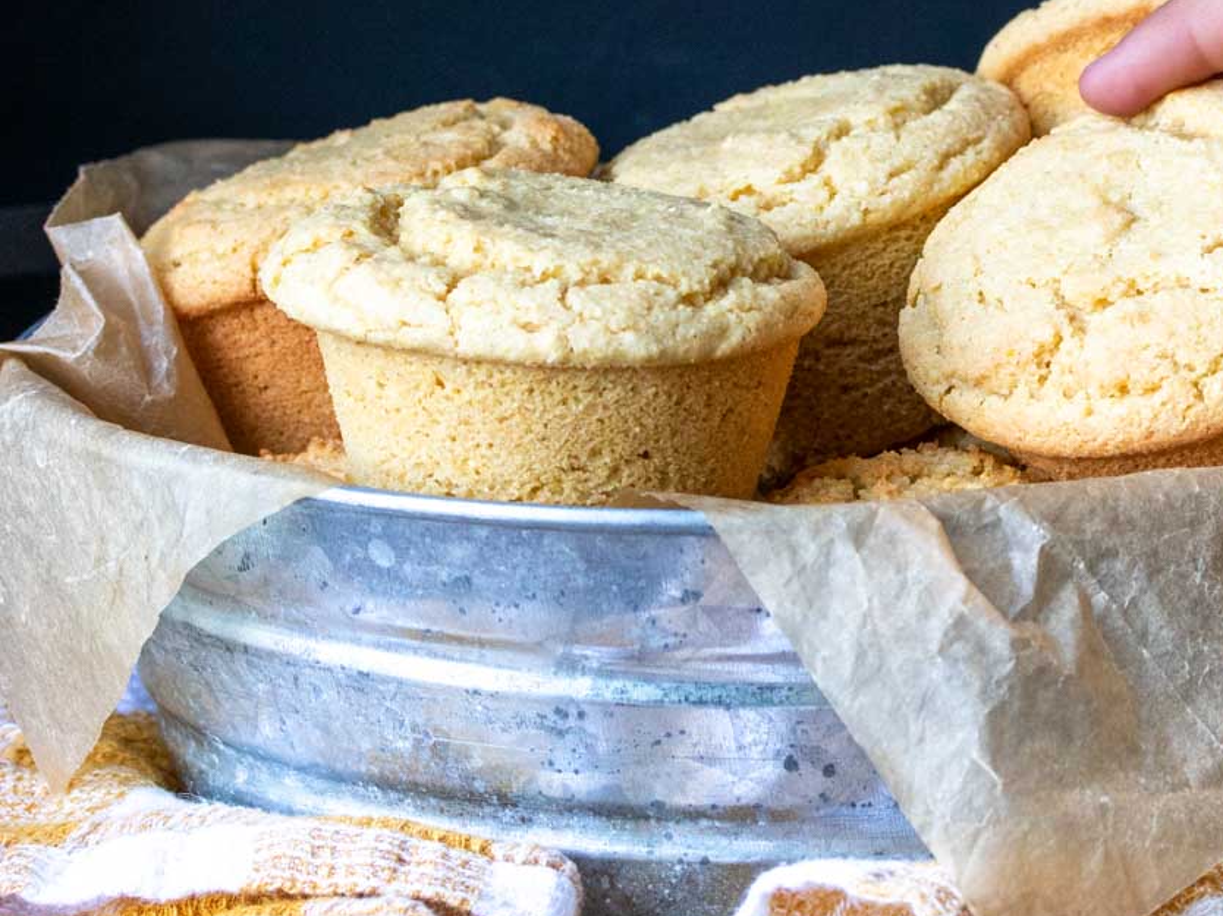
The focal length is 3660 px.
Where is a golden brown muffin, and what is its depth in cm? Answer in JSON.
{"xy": [547, 334], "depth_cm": 51.5}
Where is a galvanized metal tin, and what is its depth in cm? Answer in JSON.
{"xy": [515, 693], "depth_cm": 51.0}
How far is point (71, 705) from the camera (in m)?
0.538
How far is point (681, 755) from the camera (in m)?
0.509
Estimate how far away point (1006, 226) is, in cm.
56.3
